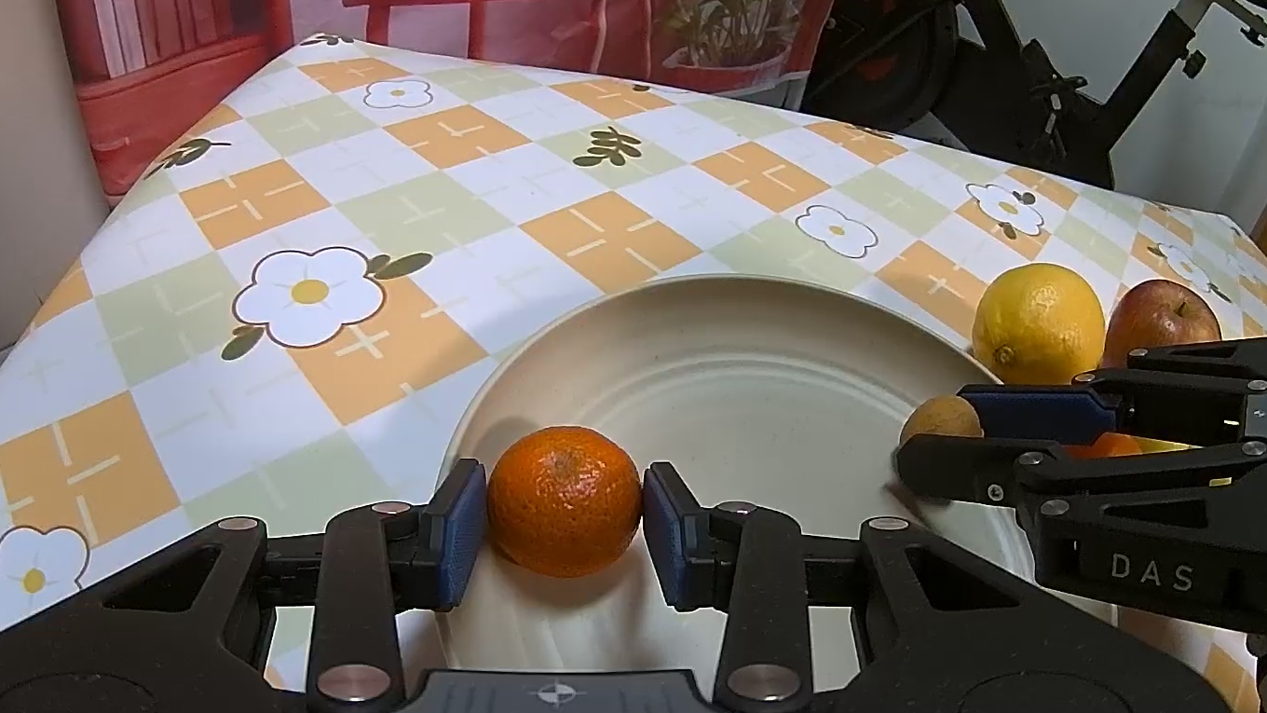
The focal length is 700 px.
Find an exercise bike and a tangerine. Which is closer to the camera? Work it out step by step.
Exercise bike: pixel (895, 59), depth ≈ 120.1 cm
Tangerine: pixel (564, 488), depth ≈ 14.8 cm
Depths: 14.8 < 120.1
Answer: tangerine
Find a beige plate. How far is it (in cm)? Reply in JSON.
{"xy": [776, 391], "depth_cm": 21.8}
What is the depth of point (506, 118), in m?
0.360
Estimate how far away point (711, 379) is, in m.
0.218
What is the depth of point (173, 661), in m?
0.057
